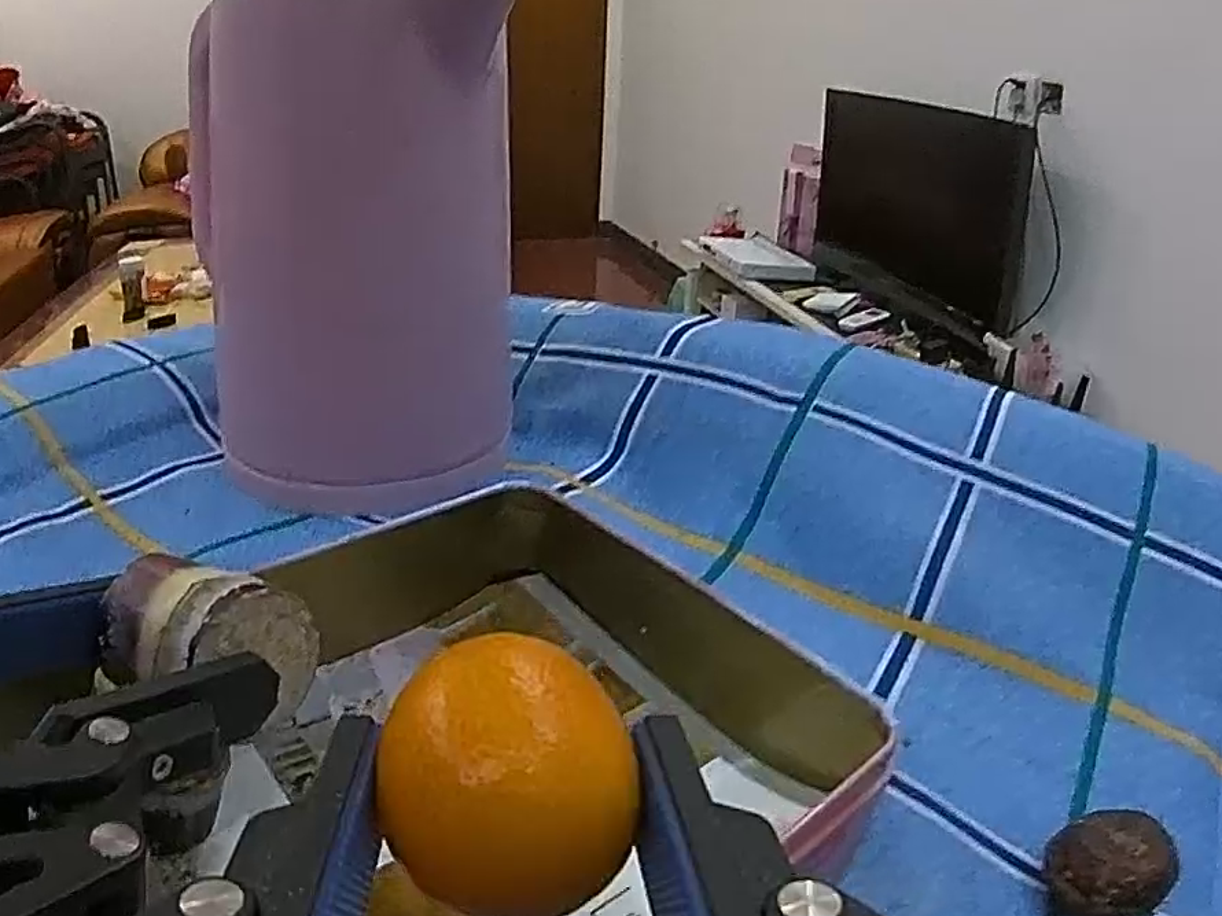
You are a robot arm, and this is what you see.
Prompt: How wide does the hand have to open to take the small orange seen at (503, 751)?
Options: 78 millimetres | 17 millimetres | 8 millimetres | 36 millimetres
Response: 36 millimetres

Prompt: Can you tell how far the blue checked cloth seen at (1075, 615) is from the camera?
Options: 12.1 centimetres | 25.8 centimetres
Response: 25.8 centimetres

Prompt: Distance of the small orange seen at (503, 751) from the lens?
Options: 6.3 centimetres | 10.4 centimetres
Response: 10.4 centimetres

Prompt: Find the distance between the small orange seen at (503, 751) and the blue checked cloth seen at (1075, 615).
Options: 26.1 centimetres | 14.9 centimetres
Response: 26.1 centimetres

